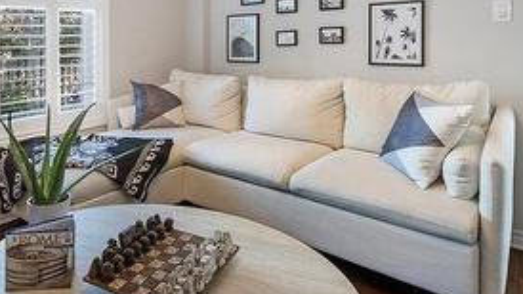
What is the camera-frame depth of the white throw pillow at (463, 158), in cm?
193.8
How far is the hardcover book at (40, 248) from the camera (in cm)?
128.1
